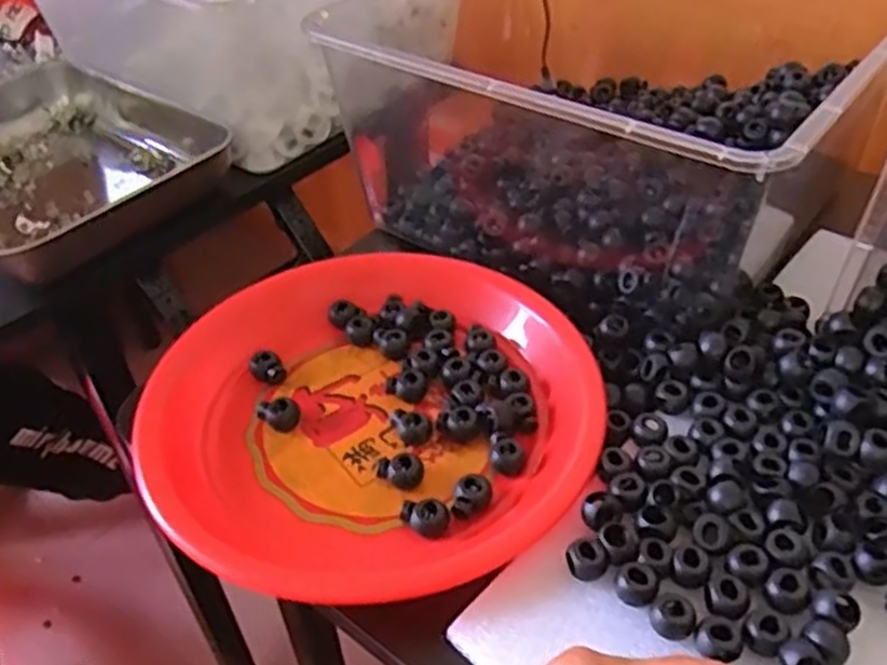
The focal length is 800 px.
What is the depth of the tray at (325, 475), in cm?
41.7
